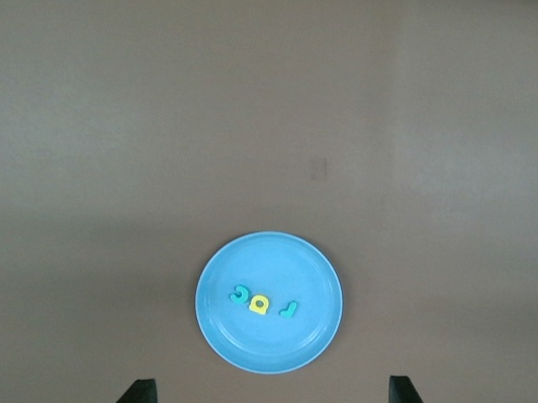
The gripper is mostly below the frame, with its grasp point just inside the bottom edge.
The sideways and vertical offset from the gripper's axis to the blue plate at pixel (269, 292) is 3.4 centimetres left and 4.7 centimetres down.
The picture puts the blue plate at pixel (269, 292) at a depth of 54.9 centimetres.
